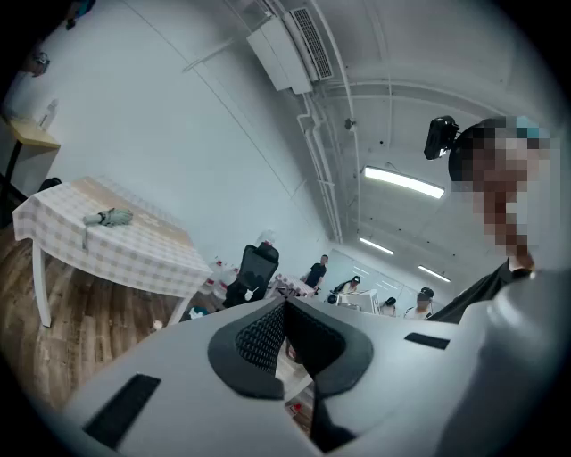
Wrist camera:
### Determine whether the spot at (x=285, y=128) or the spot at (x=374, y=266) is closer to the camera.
the spot at (x=285, y=128)

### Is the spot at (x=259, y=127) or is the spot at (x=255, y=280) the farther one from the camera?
the spot at (x=259, y=127)

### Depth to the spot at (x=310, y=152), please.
212 centimetres

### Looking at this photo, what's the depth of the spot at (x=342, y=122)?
205 centimetres

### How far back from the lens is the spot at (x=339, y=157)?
234 centimetres

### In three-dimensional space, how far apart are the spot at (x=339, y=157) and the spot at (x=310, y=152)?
65 centimetres

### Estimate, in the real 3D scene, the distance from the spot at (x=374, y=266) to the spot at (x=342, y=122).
462 centimetres

